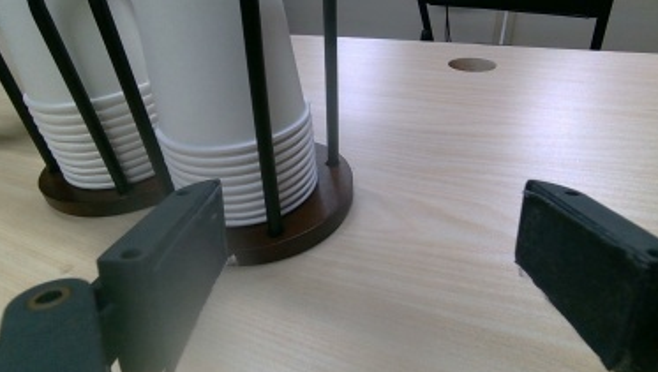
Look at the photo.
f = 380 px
How far is the spot at pixel (210, 140) from me, looking through this camera? In centimetres, please. Answer in a sentence. Answer: I'd estimate 16.3 centimeters.
Depth reading at the spot at pixel (366, 6)? In centimetres, please. Tell me briefly. Answer: About 150.8 centimeters from the camera.
How far back from the lens is the spot at pixel (364, 208)? In centimetres, please. Answer in a sentence. Answer: I'd estimate 21.2 centimeters.
Work out how far the spot at pixel (50, 193) is from the camera's viewpoint. In centimetres, please. Answer in a sentence. Answer: I'd estimate 22.8 centimeters.
How far from the camera would you say the spot at pixel (73, 263) is? In centimetres, please. Answer in a sentence. Answer: The depth is 19.2 centimeters.
Depth-wise, which is further back, the spot at pixel (598, 304) or the spot at pixel (424, 141)? Tell me briefly. Answer: Farther: the spot at pixel (424, 141)
